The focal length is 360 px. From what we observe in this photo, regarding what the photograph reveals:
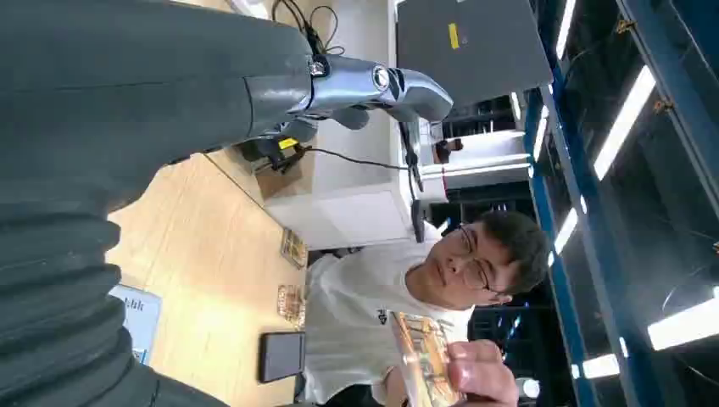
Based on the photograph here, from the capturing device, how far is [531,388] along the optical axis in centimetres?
173.4

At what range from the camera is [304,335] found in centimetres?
68.6
